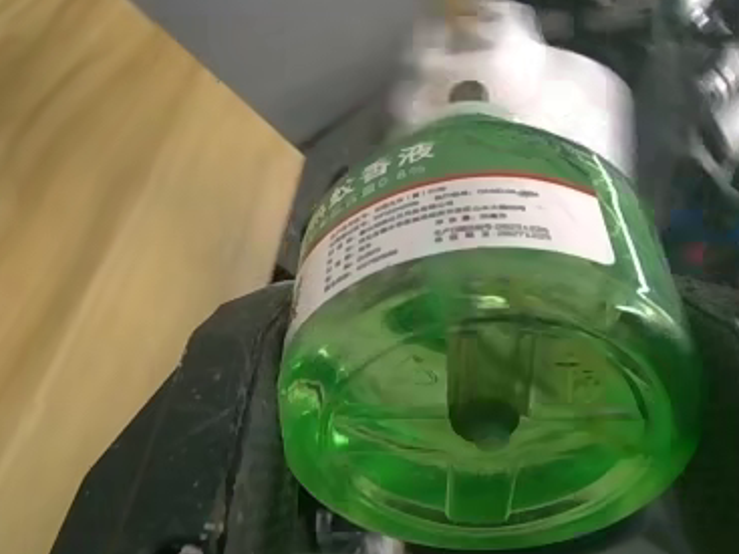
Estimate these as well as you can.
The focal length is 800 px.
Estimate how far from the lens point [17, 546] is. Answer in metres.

About 0.317 metres from the camera.

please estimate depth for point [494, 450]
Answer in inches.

It's roughly 3.2 inches from the lens.

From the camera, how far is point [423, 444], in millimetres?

The camera is 81 millimetres from point [423, 444].

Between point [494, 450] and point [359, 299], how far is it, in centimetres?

It comes to 2.2 centimetres.

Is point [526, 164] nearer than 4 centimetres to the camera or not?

No.

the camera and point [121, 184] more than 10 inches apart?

Yes.

